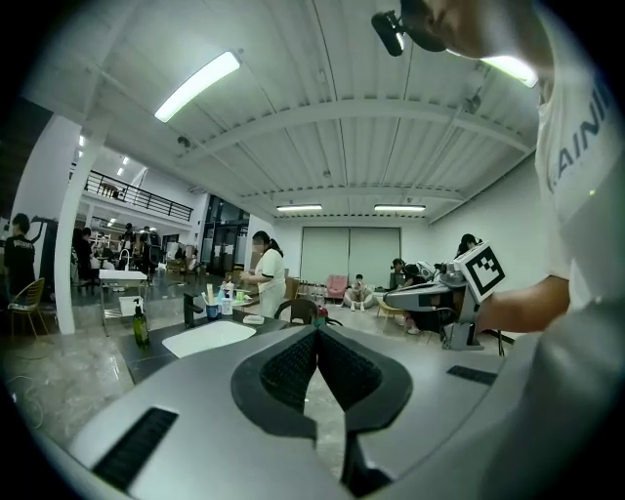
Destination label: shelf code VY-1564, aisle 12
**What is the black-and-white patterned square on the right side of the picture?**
A printed square marker

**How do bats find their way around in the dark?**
Many bats make high-pitched sounds and listen for the echoes that bounce back.

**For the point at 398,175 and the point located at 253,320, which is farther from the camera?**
The point at 398,175.

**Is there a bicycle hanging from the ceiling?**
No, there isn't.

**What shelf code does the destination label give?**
VY-1564

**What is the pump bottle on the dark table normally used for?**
It is normally used to dispense a liquid, such as soap, by pressing the top.

